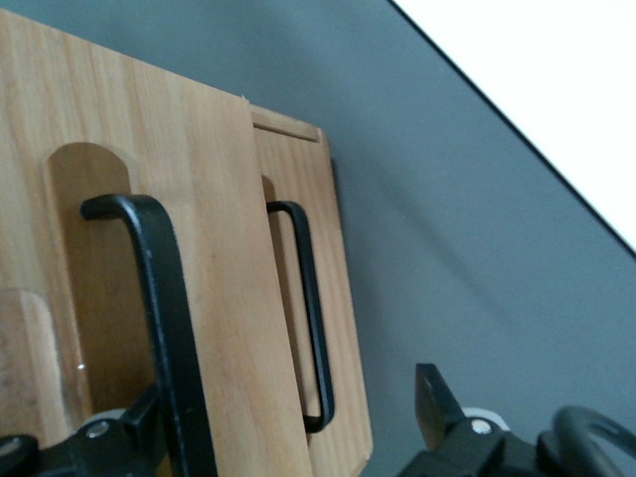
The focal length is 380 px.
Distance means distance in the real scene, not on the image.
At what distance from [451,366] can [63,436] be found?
0.316 metres

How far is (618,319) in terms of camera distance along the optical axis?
0.288 m

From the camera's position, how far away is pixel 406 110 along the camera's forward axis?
351 mm

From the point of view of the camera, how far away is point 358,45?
36.6 centimetres

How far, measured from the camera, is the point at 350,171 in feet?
1.272

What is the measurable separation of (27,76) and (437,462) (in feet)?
0.559

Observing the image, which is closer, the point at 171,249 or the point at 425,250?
the point at 171,249

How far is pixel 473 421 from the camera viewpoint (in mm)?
97

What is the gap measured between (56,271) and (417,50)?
0.328 meters

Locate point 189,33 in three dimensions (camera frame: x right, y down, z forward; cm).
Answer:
(-16.6, -25.8, 47.5)

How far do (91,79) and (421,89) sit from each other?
0.273m

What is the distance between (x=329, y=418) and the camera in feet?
0.901

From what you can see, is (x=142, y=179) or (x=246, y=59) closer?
(x=142, y=179)

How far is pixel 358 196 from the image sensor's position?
15.21 inches

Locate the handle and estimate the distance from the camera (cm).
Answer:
(164, 299), 11.4 cm

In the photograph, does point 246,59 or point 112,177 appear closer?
point 112,177

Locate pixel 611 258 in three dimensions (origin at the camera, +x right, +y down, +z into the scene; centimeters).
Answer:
(21.8, 1.5, 28.6)

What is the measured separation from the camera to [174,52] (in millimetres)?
494
